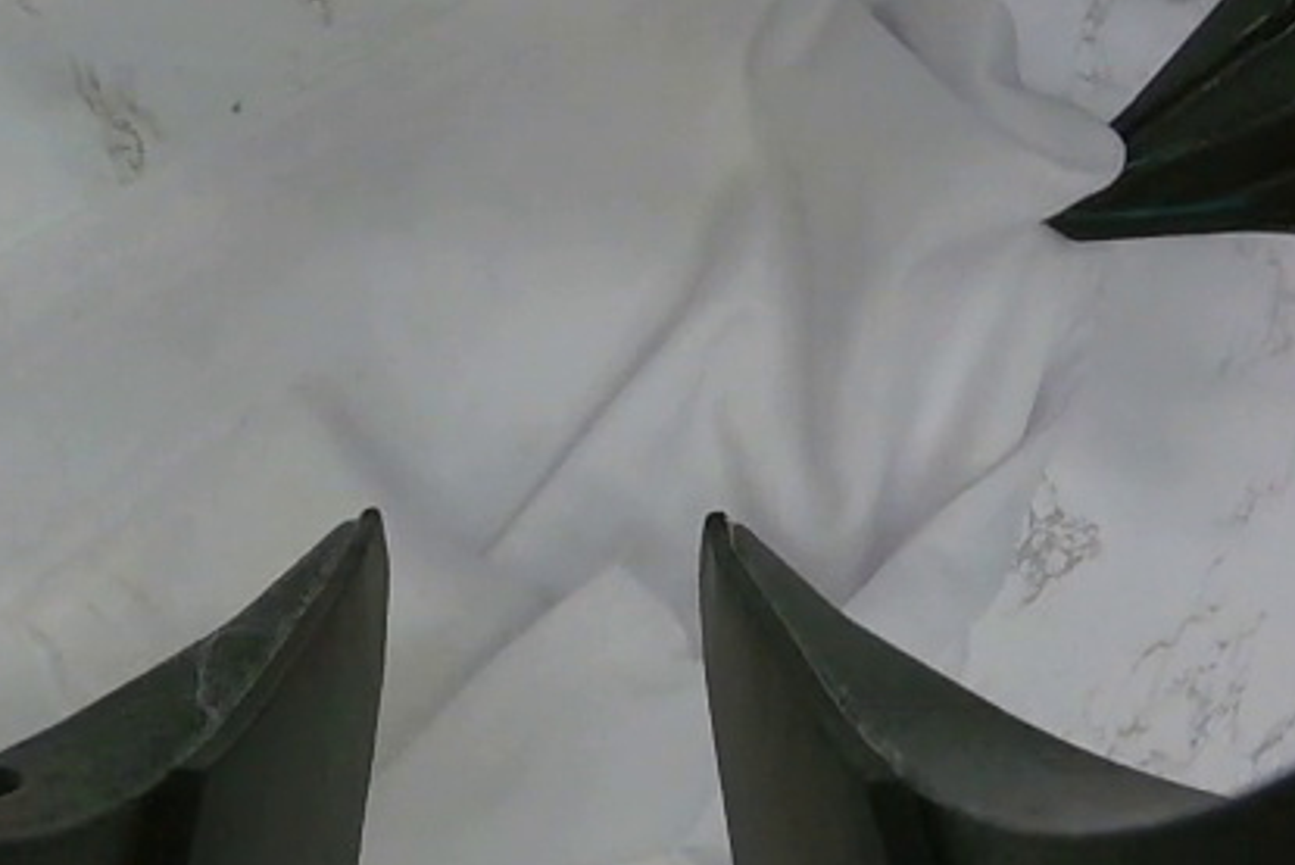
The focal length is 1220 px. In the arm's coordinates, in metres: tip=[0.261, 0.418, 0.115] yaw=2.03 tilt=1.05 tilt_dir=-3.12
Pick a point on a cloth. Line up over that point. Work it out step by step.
Cloth: at (669, 242)
Going straight down, the gripper lands at: (218, 519)
Offset right in the picture: about 0.112 m
Offset up in the picture: about 0.063 m
Picture right, in the arm's axes = (cos(yaw), sin(yaw)) = (cos(2.03), sin(2.03)) = (-0.443, 0.896)
Picture up, in the arm's axes = (-sin(yaw), cos(yaw)) = (-0.896, -0.443)
Move = offset right * picture right + offset up * picture up = 0.112 * (-0.443, 0.896) + 0.063 * (-0.896, -0.443) = (-0.106, 0.072) m
New position = tip + move = (0.261, 0.418) + (-0.106, 0.072) = (0.155, 0.490) m
Length of the move = sqrt((-0.106)^2 + 0.072^2) = 0.128 m
Lined up already (within 0.02 m)? 0.128 >= 0.02, so no
